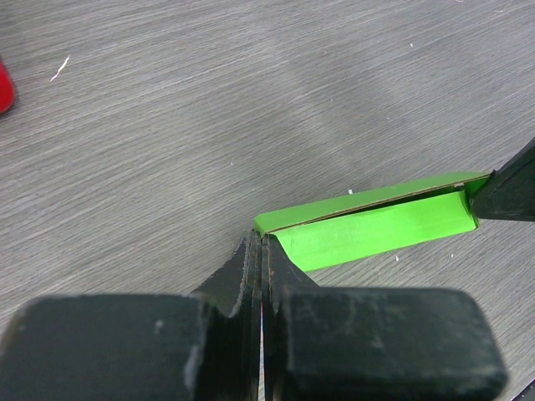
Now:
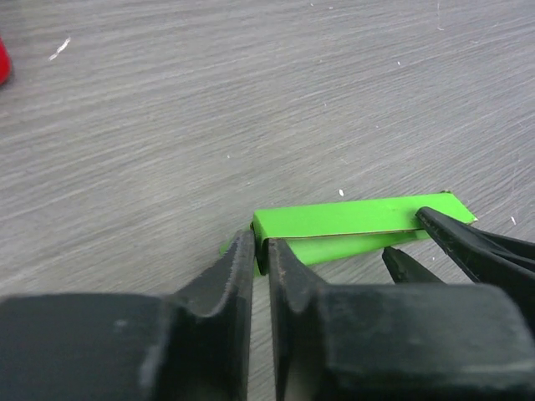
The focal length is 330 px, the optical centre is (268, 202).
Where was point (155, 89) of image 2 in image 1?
[155, 100]
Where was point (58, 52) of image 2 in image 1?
[59, 71]
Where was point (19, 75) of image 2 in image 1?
[24, 99]
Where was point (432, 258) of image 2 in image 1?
[451, 255]
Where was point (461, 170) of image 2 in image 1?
[482, 158]
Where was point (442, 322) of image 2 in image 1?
on the gripper
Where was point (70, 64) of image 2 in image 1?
[71, 83]
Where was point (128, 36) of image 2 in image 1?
[125, 47]
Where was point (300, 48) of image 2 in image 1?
[303, 40]
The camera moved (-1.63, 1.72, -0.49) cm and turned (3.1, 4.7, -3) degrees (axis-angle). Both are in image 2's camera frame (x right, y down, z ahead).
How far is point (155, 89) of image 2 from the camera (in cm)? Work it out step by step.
In image 1: (155, 100)
Lens distortion: small
With the camera's turn undone = (155, 100) rotated by (-3.1, -4.7, 3) degrees = (131, 110)
Disparity in x = 131 - 155 = -24 px
Pixels from centre = 131 - 268 = -137 px
Depth = (focal length * move right - pixels from centre * move ahead) / disparity = (330 * (-1.63) - (-137) * (-0.49)) / (-24) = (-537.9 - 67.13) / (-24) = -605.03 / (-24) = 25.2 cm
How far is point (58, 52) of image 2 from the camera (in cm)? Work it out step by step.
In image 1: (59, 71)
Lens distortion: small
With the camera's turn undone = (59, 71) rotated by (-3.1, -4.7, 3) degrees = (31, 73)
Disparity in x = 31 - 58 = -27 px
Pixels from centre = 31 - 268 = -237 px
Depth = (focal length * move right - pixels from centre * move ahead) / disparity = (330 * (-1.63) - (-237) * (-0.49)) / (-27) = (-537.9 - 116.13) / (-27) = -654.03 / (-27) = 24.2 cm
